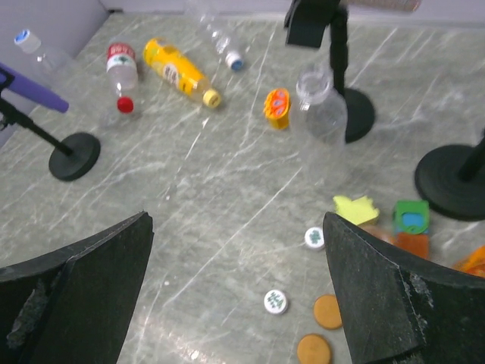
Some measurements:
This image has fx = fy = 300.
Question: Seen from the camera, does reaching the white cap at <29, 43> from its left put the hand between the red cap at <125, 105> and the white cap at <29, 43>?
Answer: no

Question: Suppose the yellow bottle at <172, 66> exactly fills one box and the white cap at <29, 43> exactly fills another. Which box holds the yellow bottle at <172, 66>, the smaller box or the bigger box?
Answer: the bigger box

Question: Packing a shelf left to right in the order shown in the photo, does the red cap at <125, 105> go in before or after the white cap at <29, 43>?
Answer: after

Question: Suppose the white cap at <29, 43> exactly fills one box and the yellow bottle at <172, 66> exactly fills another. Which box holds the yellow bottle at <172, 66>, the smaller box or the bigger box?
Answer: the bigger box

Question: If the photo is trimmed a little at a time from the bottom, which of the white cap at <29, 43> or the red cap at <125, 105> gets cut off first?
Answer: the red cap

